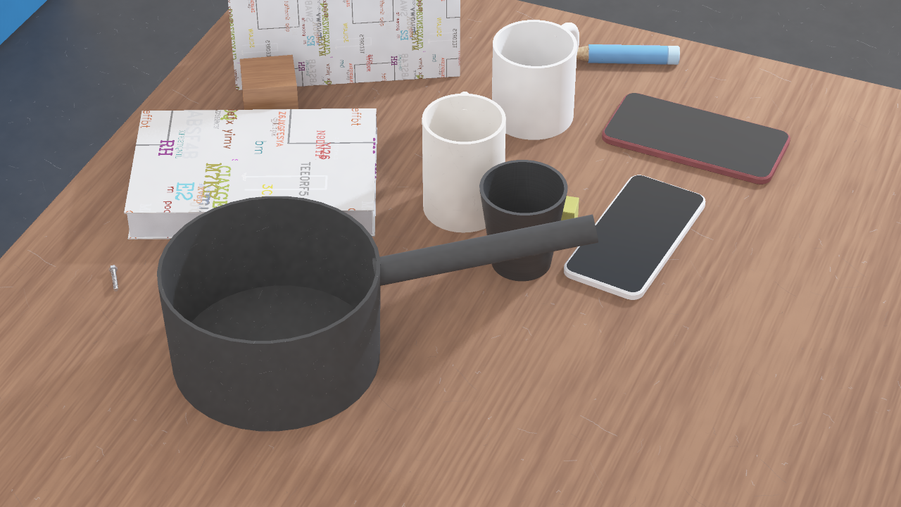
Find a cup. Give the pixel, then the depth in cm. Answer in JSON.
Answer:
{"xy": [522, 196], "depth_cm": 158.5}

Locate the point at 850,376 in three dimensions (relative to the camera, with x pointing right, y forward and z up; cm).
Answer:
(31.5, 149.1, -9.7)

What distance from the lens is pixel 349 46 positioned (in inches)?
69.19

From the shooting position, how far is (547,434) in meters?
1.444

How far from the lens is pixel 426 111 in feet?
5.227

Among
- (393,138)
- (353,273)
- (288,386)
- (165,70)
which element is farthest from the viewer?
(165,70)

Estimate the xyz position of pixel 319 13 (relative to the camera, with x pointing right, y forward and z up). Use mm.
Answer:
(-120, 1730, 219)

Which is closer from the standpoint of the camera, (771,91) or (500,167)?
(500,167)

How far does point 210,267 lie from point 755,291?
0.447 m

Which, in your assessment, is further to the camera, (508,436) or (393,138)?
(393,138)

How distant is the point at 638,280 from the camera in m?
1.564

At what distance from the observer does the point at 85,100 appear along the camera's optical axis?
9.912 feet

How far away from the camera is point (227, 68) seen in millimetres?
1803

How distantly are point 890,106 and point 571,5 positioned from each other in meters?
1.507

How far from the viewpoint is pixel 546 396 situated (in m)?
1.474

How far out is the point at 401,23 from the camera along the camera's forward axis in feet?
5.731

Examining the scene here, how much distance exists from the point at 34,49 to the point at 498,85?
1610 millimetres

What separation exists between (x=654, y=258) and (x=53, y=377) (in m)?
0.501
